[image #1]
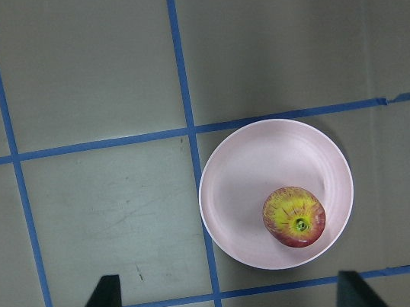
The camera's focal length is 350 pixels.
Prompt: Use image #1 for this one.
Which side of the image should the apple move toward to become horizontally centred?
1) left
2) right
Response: 1

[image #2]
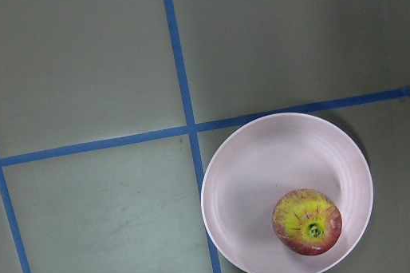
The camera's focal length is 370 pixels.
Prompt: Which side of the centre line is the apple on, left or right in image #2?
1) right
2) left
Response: 1

